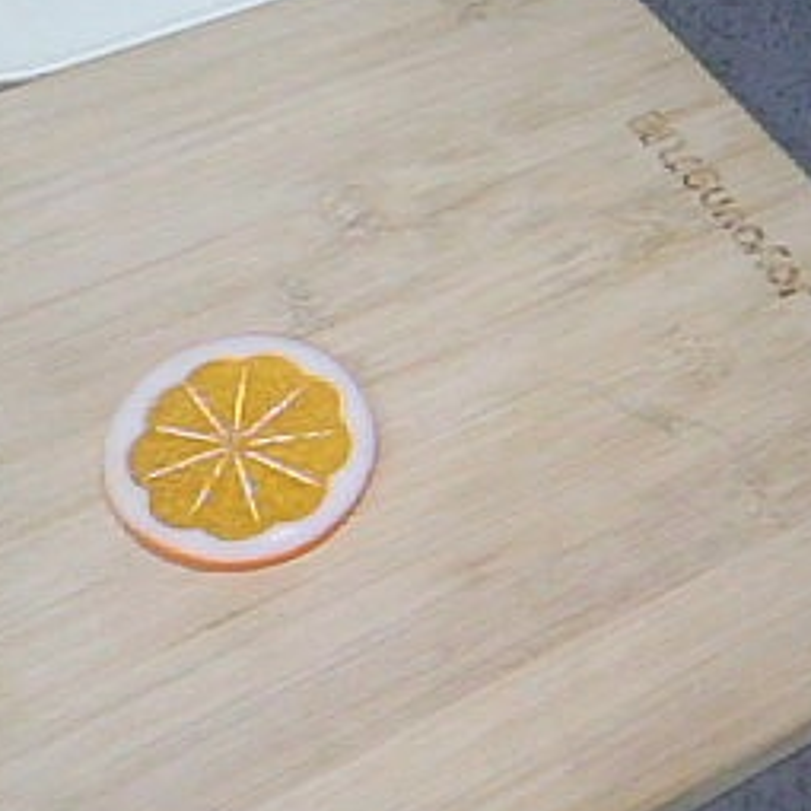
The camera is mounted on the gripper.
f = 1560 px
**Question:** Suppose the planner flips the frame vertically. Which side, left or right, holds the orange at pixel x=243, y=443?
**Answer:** left

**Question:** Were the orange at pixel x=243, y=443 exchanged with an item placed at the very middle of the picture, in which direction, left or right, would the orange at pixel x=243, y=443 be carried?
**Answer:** right

